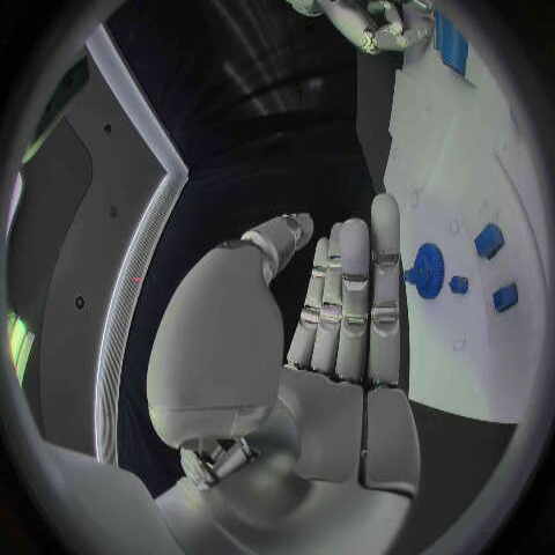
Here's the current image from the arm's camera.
Prompt: From where this photo was taken, how far away is the surface at (252, 155)?
Response: About 104.7 cm.

Prompt: Which one's further back, the surface at (399, 187) or the surface at (414, 252)?
Response: The surface at (399, 187).

Prompt: Report the depth value at the surface at (417, 322).
Response: About 18.5 cm.

Prompt: Distance between the surface at (412, 252) and the surface at (392, 137) please
Response: About 19.4 cm.

Prompt: The surface at (143, 291): how much farther than the surface at (392, 137)?
Response: About 100.1 cm.

